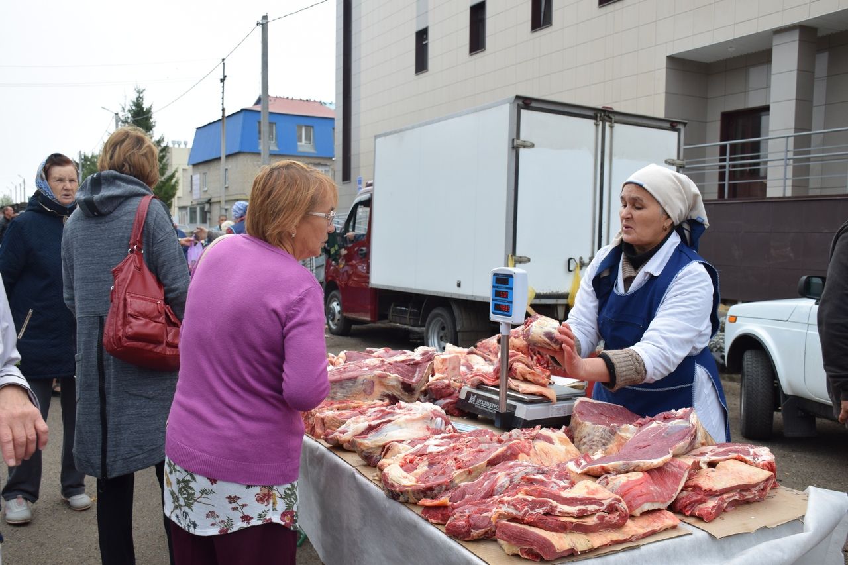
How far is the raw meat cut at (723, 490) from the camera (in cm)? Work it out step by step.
Endpoints: (673, 511), (769, 471)
True size ≈ 34.8 cm
Apparent size = √((769 − 673)² + (511 − 471)²) = 104 px
Focal length ≈ 700 px
Distance from the camera = focal length × true size ÷ apparent size = 700 × 34.8 ÷ 104 = 234.2 cm
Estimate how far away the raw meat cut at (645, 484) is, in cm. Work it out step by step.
Endpoints: (598, 484), (692, 461)
True size ≈ 31.1 cm
Apparent size = √((692 − 598)² + (484 − 461)²) = 97 px
Distance from the camera = focal length × true size ÷ apparent size = 700 × 31.1 ÷ 97 = 224.4 cm
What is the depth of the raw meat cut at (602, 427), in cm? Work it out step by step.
Endpoints: (567, 428), (637, 428)
True size ≈ 28.8 cm
Apparent size = 637 − 567 = 70 px
Distance from the camera = focal length × true size ÷ apparent size = 700 × 28.8 ÷ 70 = 288.0 cm
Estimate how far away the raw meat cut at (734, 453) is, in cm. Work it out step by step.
Endpoints: (687, 455), (775, 461)
True size ≈ 32.1 cm
Apparent size = √((775 − 687)² + (461 − 455)²) = 88 px
Distance from the camera = focal length × true size ÷ apparent size = 700 × 32.1 ÷ 88 = 255.3 cm
